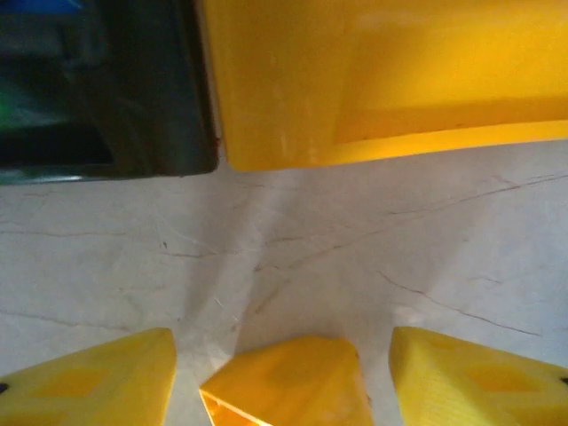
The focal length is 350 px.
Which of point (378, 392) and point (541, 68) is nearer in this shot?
point (541, 68)

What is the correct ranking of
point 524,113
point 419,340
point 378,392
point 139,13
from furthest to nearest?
point 378,392, point 419,340, point 524,113, point 139,13

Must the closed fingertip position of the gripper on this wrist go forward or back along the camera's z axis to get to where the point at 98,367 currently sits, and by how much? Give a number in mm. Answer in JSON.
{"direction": "back", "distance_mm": 23}

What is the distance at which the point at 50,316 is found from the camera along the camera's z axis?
90 mm

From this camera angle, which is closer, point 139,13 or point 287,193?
point 139,13

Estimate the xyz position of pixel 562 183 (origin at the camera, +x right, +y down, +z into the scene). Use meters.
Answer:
(0.082, -0.009, 0.100)

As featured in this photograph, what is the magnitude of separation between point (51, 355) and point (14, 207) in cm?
4.1

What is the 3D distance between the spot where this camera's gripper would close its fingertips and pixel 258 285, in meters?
0.017

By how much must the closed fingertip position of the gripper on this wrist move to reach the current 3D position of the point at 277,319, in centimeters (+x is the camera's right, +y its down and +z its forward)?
(-0.1, -0.5, 0.6)

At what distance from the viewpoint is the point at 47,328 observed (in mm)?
91

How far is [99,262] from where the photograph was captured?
8.9 cm

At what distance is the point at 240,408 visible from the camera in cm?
7.9

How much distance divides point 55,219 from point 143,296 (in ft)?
0.095

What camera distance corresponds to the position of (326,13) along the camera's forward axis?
35 mm

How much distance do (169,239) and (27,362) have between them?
5.1cm

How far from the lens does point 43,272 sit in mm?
88

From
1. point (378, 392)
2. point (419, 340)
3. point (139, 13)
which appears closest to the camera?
point (139, 13)

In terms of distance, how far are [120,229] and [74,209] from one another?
0.039 ft

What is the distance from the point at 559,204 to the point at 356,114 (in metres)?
0.091

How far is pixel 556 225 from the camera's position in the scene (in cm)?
10.3

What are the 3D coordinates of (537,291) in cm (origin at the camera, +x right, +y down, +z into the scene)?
(8.0, 2.4, 10.7)

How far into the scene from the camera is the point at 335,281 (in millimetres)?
98

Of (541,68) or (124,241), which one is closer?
(541,68)

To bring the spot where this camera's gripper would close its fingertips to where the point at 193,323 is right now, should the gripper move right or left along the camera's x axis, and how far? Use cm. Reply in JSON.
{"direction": "left", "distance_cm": 2.4}

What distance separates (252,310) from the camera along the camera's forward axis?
0.318ft

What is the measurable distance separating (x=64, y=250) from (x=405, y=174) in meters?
0.091

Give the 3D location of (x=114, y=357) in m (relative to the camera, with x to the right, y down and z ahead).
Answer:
(-0.034, 0.030, 0.073)
